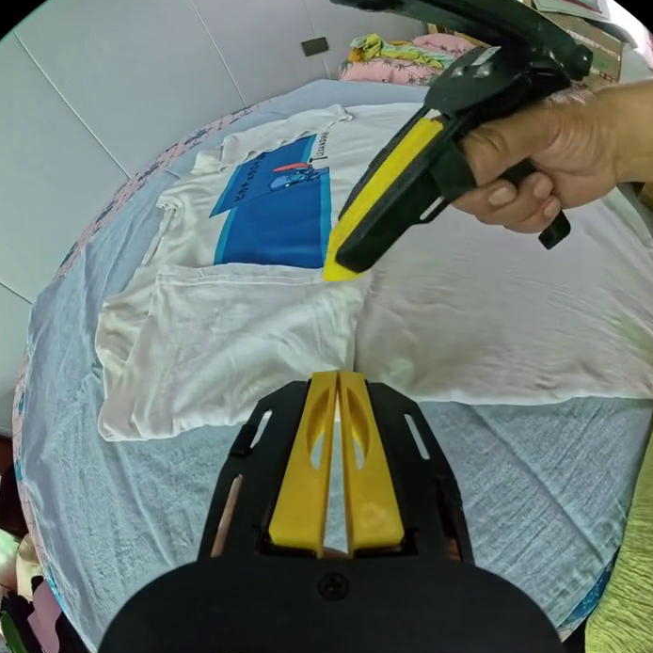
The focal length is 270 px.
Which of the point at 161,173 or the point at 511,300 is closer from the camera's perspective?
the point at 511,300

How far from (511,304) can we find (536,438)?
10.1 centimetres

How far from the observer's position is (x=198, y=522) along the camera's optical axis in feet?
0.50

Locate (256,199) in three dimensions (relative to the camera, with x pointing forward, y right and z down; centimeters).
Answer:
(31.7, -8.7, -16.3)

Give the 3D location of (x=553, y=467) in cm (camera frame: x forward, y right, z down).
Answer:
(11.6, 14.9, 8.2)

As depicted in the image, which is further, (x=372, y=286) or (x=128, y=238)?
(x=128, y=238)

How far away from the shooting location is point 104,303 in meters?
0.29

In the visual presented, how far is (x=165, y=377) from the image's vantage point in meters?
0.21

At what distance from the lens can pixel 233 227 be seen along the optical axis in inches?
11.72

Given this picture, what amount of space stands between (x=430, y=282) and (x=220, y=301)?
0.606 ft

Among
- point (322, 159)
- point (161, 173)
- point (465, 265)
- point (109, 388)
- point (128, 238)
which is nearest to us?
point (465, 265)

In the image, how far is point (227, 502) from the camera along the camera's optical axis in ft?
0.19

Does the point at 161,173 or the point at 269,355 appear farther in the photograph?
the point at 161,173

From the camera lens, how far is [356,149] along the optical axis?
0.33m

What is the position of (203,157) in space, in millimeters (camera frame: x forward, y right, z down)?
(445, -236, -342)

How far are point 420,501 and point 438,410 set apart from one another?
10.7 cm

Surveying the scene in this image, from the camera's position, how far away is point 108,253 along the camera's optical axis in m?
0.42

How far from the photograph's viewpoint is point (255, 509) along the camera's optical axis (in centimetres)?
5.7

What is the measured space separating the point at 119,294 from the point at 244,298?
0.22m

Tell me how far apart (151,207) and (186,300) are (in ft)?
1.16

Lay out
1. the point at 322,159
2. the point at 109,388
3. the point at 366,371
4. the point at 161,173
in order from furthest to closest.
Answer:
1. the point at 161,173
2. the point at 322,159
3. the point at 109,388
4. the point at 366,371

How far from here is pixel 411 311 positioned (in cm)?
19.2

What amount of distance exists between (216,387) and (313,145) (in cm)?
37.3
